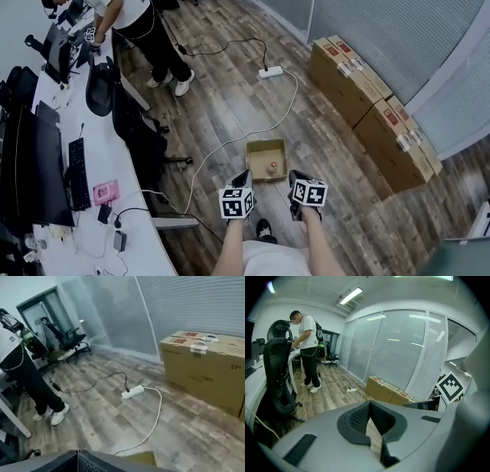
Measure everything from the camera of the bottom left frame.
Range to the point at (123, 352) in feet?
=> 7.8 ft.
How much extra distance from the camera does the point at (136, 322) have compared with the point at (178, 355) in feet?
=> 1.9 ft.
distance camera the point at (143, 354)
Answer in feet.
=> 6.5 ft.
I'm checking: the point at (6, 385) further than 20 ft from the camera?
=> No.
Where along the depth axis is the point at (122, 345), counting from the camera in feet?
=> 7.5 ft.
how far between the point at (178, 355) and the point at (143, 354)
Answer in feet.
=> 2.9 ft.
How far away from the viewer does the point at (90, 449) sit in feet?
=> 3.4 ft.
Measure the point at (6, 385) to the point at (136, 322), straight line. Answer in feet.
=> 10.4 ft.
